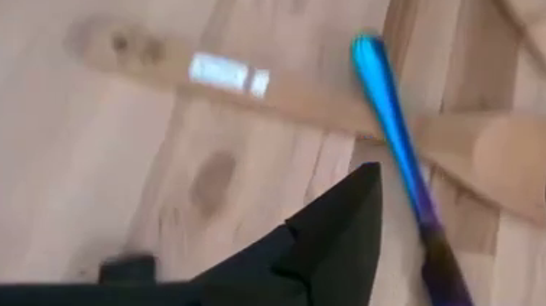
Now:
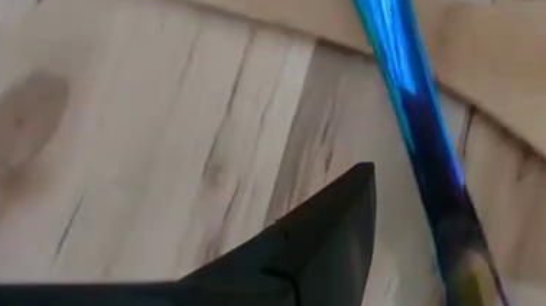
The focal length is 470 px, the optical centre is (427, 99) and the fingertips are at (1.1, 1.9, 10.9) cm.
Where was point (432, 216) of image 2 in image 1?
[417, 216]
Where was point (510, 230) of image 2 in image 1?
[454, 226]
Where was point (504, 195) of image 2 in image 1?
[450, 210]
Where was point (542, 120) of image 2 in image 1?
[467, 170]
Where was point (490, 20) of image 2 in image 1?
[440, 123]
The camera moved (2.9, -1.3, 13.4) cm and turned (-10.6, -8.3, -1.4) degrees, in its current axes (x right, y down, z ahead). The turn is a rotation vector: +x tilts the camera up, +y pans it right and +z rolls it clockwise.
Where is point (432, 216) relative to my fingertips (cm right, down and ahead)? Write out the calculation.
Match in image 1: (417, 216)
Lens distortion: small
Corrected for the turn = (417, 216) rotated by (10.6, 8.3, 1.4) degrees = (483, 128)
Parallax in y = 128 - 216 = -88 px
Pixels from centre = 128 - 99 = 29 px
Depth = (focal length * move down - pixels from centre * move ahead) / parallax = (470 * (-1.3) - 29 * 13.4) / (-88) = (-611 - 388.6) / (-88) = -999.6 / (-88) = 11.4 cm
Right of the camera = (x - centre x) * depth / focal length = (432 - 427) * 11.4 / 470 = 0.1 cm
Down from the camera = (y - centre y) * depth / focal length = (216 - 99) * 11.4 / 470 = 2.8 cm
Offset = (right, down, depth) - fingertips = (0.1, 2.8, 11.4) - (1.1, 1.9, 10.9) = (-1.0, 0.9, 0.5) cm
Between the fingers? maybe
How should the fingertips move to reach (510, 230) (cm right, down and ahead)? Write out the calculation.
Match in image 1: (454, 226)
Lens distortion: small
Corrected for the turn = (454, 226) rotated by (10.6, 8.3, 1.4) degrees = (520, 139)
Parallax in y = 139 - 230 = -91 px
Pixels from centre = 139 - 99 = 40 px
Depth = (focal length * move down - pixels from centre * move ahead) / parallax = (470 * (-1.3) - 40 * 13.4) / (-91) = (-611 - 536) / (-91) = -1147 / (-91) = 12.6 cm
Right of the camera = (x - centre x) * depth / focal length = (510 - 427) * 12.6 / 470 = 2.2 cm
Down from the camera = (y - centre y) * depth / focal length = (230 - 99) * 12.6 / 470 = 3.5 cm
Offset = (right, down, depth) - fingertips = (2.2, 3.5, 12.6) - (1.1, 1.9, 10.9) = (1.1, 1.6, 1.7) cm
Between the fingers? no
